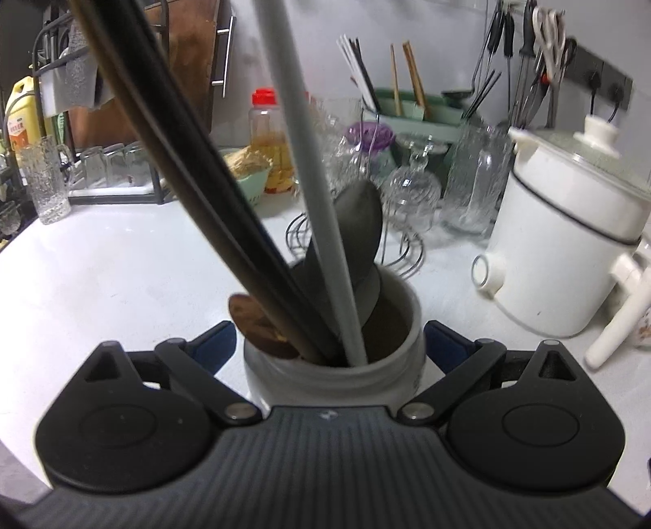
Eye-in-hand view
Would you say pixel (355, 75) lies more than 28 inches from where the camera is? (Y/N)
N
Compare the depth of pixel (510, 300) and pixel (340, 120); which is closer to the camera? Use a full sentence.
Between pixel (340, 120) and pixel (510, 300), the nearer to the camera turns out to be pixel (510, 300).
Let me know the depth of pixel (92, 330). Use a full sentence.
The estimated depth of pixel (92, 330) from the camera is 8.9 inches.
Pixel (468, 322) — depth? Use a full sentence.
Seen from the camera, pixel (468, 322) lies at a depth of 10.7 inches.
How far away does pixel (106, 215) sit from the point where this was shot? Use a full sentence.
Looking through the camera, pixel (106, 215) is about 16.1 inches away.
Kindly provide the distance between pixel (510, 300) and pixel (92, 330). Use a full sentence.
The distance of pixel (510, 300) from pixel (92, 330) is about 16.7 inches.
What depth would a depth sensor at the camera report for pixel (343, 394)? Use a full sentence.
From the viewpoint of this photo, pixel (343, 394) is 3.6 inches away.
